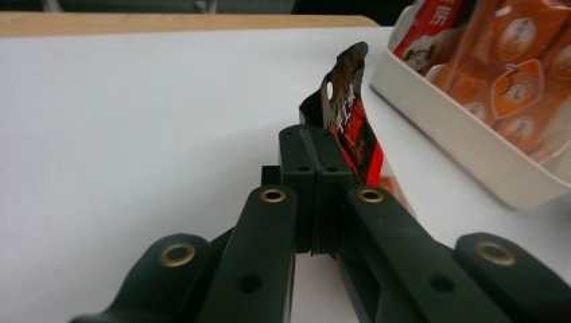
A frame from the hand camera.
ok so the thin header strip located at (346, 112) and pixel (356, 206), which one is further away from the camera in this shot -> The thin header strip located at (346, 112)
What distance is pixel (264, 237) from the camera at? Answer in cm. -> 6.4 cm
Which lies at the greater depth: pixel (68, 39) or pixel (562, 216)? -> Pixel (562, 216)
Give the depth of pixel (182, 57) relative to the camera. Answer in cm. -> 28.4 cm
Need depth of pixel (426, 22) from the camera. Answer in cm. -> 28.9 cm
Quick one: depth of pixel (148, 205)? Answer in cm. -> 17.5 cm
What's the spatial distance between pixel (426, 22) and the thin header strip located at (346, 112)? Answer in cm. -> 20.5 cm
how far apart pixel (148, 205) and pixel (182, 57)
Answer in cm. -> 16.9 cm
